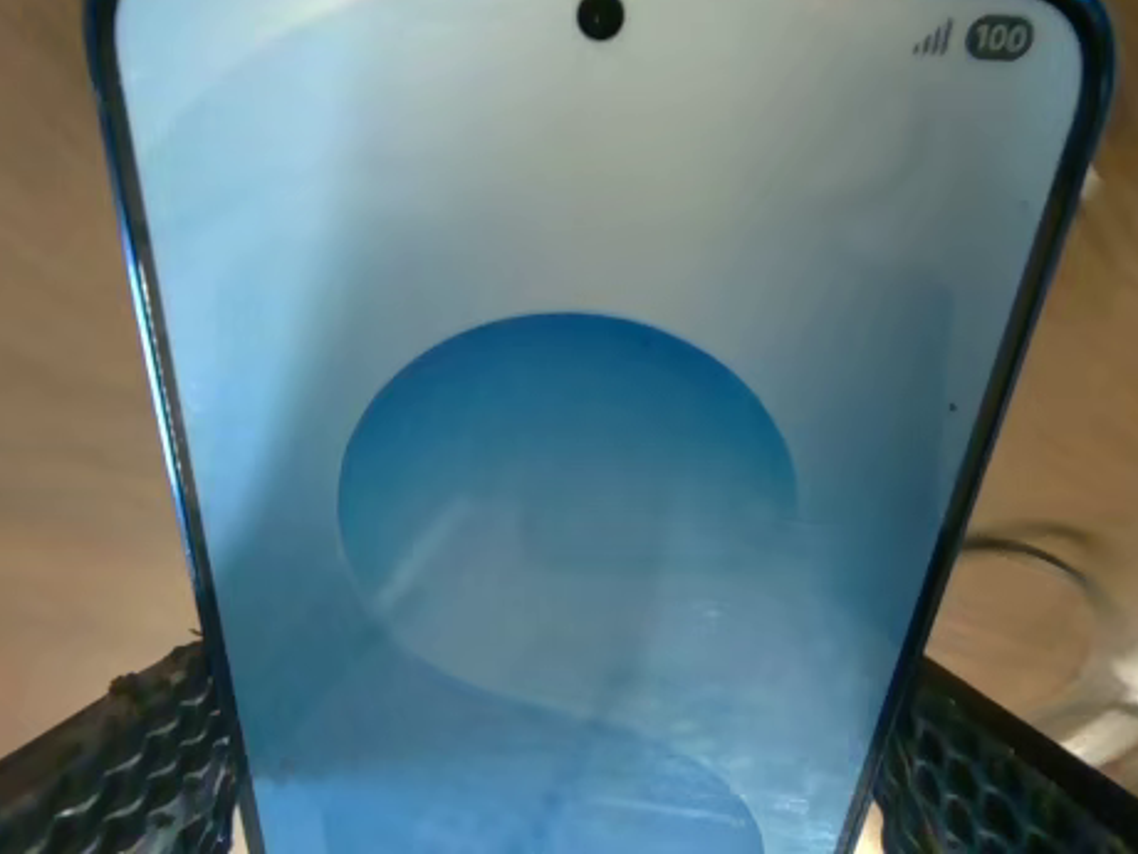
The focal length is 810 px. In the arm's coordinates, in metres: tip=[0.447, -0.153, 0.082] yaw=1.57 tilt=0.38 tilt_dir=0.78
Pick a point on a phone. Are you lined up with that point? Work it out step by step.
Phone: at (597, 231)
Going straight down, the gripper lands at: (565, 694)
Offset right in the picture ≈ 0.005 m
Offset up in the picture ≈ 0.056 m
Picture right, in the arm's axes = (cos(yaw), sin(yaw)) = (cos(1.57), sin(1.57)) = (0.001, 1.000)
Picture up, in the arm's axes = (-sin(yaw), cos(yaw)) = (-1.000, 0.001)
Move = offset right × picture right + offset up × picture up = 0.005 × (0.001, 1.000) + 0.056 × (-1.000, 0.001) = (-0.056, 0.005) m
Goal = tip + move = (0.447, -0.153) + (-0.056, 0.005) = (0.391, -0.148) m
Length of the move = √((-0.056)² + 0.005²) = 0.056 m
Lined up (within 0.02 m)? 0.056 ≥ 0.02, so no
